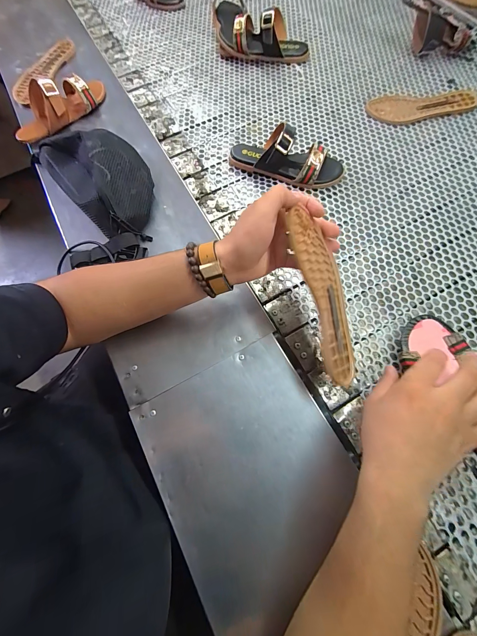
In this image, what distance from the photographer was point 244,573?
0.32 meters

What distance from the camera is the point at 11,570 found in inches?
8.08

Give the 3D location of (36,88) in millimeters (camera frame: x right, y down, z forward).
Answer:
(-401, -455, 532)

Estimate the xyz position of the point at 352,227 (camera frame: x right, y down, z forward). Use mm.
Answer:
(212, -168, 500)

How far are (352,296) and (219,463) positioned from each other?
33.5 centimetres

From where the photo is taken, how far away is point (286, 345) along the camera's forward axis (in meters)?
0.43

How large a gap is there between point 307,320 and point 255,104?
54.2cm

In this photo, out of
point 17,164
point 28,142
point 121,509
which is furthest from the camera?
point 17,164

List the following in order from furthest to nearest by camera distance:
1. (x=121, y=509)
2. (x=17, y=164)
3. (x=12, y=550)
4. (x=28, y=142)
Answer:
(x=17, y=164) → (x=28, y=142) → (x=121, y=509) → (x=12, y=550)

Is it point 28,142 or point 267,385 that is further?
point 28,142

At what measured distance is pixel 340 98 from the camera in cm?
62.6

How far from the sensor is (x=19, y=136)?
1.835ft

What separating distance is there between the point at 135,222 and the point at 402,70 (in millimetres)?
742

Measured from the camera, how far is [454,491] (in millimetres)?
353

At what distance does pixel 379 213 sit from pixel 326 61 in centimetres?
46.7

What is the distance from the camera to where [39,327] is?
1.021 ft

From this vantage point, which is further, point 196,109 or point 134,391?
point 196,109

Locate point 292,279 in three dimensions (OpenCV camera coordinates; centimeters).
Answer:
(9.5, -6.7, 47.0)

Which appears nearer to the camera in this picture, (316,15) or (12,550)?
(12,550)

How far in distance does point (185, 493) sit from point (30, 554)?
0.16 metres

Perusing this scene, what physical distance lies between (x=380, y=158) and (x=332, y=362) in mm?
486

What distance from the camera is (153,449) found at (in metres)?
0.36

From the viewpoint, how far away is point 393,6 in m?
0.73
